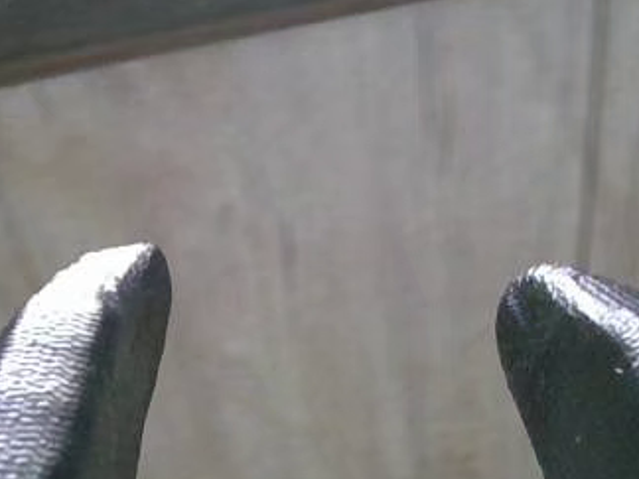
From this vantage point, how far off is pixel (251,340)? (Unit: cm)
About 57.2 centimetres.
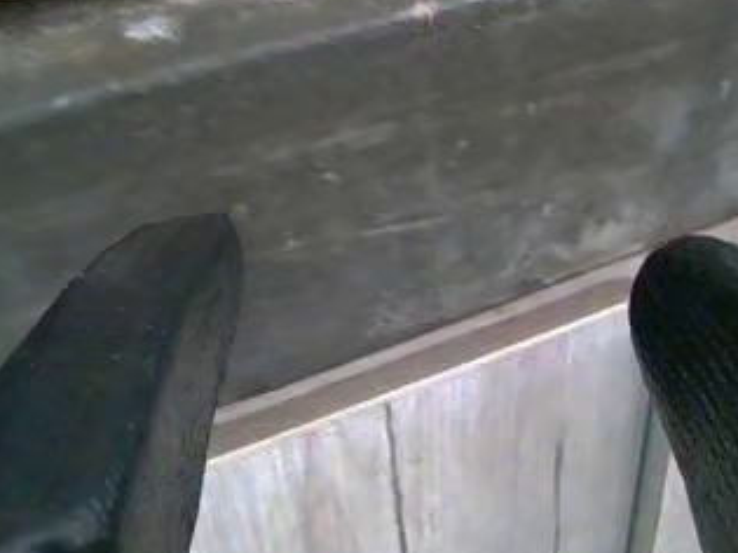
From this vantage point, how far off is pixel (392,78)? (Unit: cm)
About 15.9 centimetres.
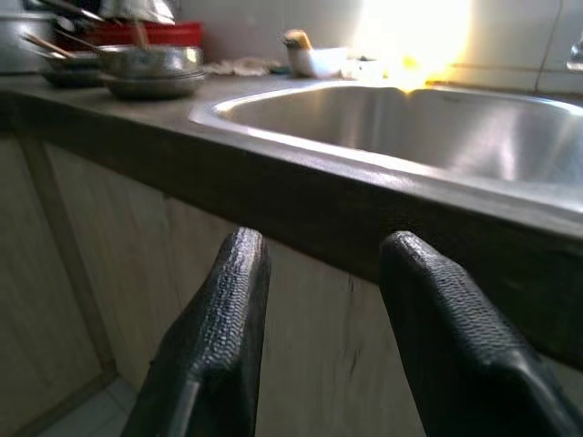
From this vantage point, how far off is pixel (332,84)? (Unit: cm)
About 69.0 centimetres.
